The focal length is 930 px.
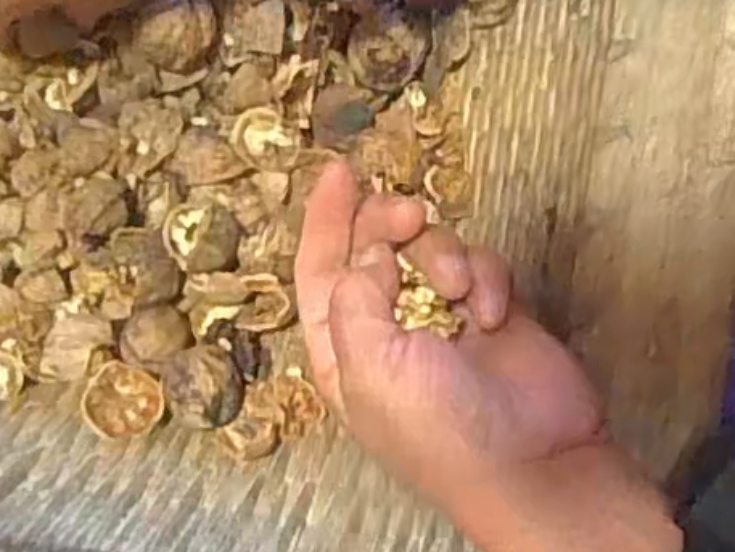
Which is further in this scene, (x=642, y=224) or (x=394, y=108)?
(x=394, y=108)

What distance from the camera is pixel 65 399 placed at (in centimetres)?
36.7

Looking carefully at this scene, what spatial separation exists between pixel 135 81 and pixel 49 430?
14.8 cm

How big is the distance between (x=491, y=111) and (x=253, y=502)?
16.8 centimetres

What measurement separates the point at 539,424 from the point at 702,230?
0.095 metres

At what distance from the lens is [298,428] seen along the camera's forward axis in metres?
0.339

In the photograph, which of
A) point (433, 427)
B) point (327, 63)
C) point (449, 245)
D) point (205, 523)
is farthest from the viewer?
point (327, 63)

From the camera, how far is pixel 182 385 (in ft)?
1.105

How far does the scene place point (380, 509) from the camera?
32.2cm

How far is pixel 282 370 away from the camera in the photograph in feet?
1.170

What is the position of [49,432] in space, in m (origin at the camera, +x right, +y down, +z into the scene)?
(-0.123, 0.060, 0.360)

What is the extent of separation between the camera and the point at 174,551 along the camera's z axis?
31.2 centimetres

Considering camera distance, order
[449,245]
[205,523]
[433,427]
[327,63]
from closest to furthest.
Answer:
1. [433,427]
2. [449,245]
3. [205,523]
4. [327,63]

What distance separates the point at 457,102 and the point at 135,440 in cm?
17.8

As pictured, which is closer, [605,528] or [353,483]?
[605,528]

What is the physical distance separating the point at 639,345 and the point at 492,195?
80 mm

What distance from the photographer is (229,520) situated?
321 millimetres

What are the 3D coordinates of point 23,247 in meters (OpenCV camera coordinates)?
(-0.150, -0.013, 0.403)

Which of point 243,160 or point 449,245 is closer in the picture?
point 449,245

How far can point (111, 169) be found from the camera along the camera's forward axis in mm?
393

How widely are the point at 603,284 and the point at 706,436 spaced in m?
0.058

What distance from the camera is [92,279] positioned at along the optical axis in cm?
39.1

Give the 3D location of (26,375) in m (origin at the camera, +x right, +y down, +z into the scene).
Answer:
(-0.136, 0.040, 0.373)
